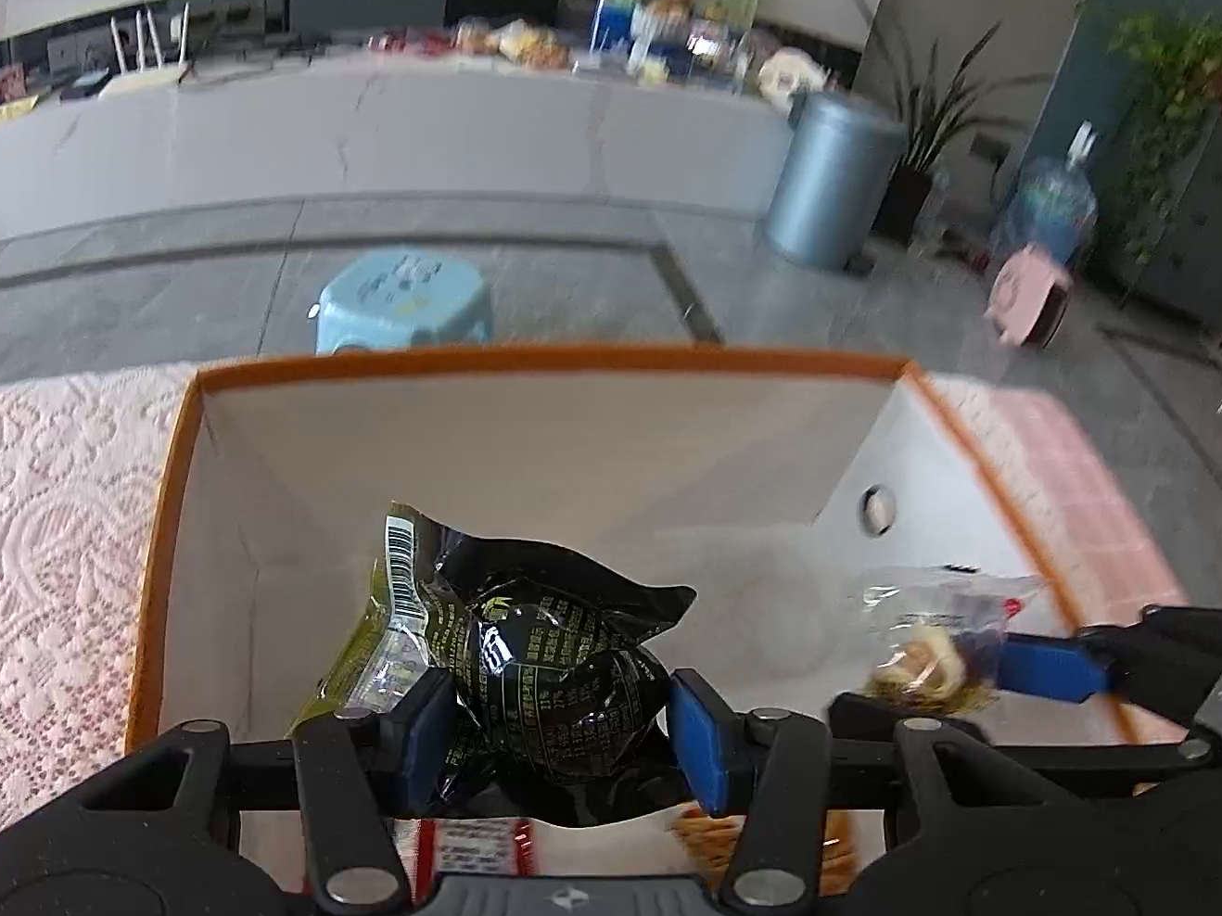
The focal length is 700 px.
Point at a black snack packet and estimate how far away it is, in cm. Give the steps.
Location: (537, 631)
Endpoints: (453, 801), (535, 543)
Apparent size = √((535 - 453)² + (801 - 543)²) = 271 px
Real size ≈ 5.8 cm
Depth = focal length × real size / apparent size = 700 × 5.8 / 271 = 15.0 cm
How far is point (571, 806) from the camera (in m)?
0.14
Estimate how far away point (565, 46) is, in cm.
132.4
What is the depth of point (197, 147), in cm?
116.1
